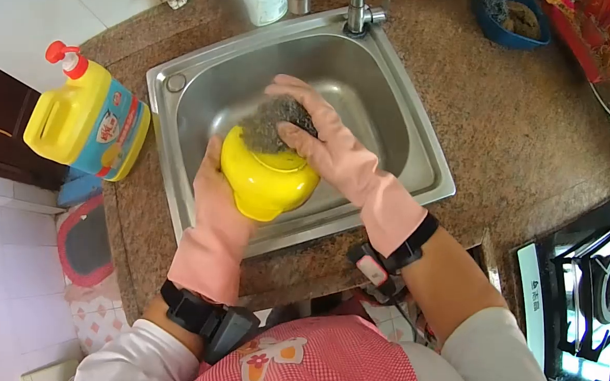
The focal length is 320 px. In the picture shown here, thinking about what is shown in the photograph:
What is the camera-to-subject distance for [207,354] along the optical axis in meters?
0.291

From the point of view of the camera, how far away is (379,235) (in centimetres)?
31.9

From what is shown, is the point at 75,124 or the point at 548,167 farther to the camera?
the point at 548,167

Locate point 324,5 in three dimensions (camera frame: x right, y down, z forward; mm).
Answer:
(51, -360, 545)

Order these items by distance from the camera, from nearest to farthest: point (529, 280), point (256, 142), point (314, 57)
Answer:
point (256, 142) < point (529, 280) < point (314, 57)

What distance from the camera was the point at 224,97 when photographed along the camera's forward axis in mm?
602

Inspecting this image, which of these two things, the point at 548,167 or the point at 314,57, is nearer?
the point at 548,167

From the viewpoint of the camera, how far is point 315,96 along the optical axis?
334 millimetres

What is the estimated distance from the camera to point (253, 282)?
452 millimetres

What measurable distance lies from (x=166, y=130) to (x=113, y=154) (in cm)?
11.3

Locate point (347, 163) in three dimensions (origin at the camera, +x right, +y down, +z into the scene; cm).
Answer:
(4.5, -2.8, 32.6)

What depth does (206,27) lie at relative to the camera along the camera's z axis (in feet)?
1.784

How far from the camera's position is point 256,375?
224 millimetres

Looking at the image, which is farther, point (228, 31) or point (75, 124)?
point (228, 31)

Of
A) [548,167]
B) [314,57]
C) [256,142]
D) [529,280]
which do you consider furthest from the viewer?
[314,57]

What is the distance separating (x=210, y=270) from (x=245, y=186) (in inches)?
3.74

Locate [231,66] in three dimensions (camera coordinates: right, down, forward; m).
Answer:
(-0.138, -0.246, 0.583)

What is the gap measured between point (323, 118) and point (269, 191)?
9.6 cm

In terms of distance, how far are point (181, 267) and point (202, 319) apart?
0.192 ft

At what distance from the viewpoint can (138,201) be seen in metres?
0.483

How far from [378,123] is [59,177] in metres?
1.407

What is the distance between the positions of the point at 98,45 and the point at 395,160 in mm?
635

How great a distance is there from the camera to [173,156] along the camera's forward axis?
498 millimetres
